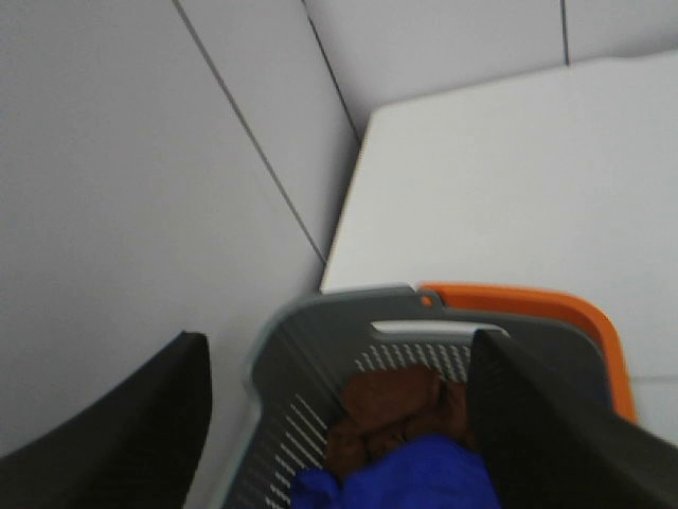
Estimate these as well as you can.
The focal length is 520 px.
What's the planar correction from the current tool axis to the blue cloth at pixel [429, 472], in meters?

0.08 meters to the right and 0.26 meters down

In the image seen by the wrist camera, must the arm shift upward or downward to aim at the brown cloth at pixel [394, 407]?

Down

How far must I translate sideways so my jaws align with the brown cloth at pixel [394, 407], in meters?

0.05 meters to the right

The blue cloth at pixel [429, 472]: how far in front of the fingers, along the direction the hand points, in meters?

0.23 meters

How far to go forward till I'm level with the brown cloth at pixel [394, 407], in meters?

0.27 meters

